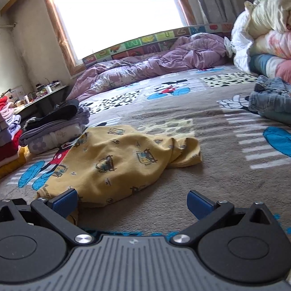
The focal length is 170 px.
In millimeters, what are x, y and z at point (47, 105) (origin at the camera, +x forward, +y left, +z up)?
(1991, 1357, 572)

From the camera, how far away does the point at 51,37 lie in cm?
154.6

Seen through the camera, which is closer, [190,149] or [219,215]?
[219,215]

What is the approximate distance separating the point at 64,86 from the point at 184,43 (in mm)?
1450

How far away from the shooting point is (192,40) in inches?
50.15

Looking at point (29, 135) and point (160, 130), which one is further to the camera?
point (29, 135)

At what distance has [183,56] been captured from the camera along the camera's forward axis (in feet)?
4.22

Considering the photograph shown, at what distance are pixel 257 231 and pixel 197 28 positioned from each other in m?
1.81

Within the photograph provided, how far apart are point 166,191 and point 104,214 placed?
9.3 cm

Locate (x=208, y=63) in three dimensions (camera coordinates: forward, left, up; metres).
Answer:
(1.111, -0.492, 0.630)

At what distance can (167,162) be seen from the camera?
258 millimetres

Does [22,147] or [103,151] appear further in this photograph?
[22,147]

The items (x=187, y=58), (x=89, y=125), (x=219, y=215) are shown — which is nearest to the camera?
(x=219, y=215)

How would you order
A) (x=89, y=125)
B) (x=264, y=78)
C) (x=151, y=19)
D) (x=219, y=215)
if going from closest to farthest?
(x=219, y=215)
(x=264, y=78)
(x=89, y=125)
(x=151, y=19)

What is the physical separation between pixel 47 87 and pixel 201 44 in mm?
1678

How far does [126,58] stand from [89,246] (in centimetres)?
176.3

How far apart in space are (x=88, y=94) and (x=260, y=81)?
4.558 ft

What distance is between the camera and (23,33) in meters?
1.49

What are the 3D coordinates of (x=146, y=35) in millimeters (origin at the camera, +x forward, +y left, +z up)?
(1450, -32, 1141)

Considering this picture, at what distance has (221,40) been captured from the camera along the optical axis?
43.99 inches

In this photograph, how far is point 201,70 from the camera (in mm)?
1090

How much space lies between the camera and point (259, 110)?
1.001 ft

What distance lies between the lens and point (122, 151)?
0.26m
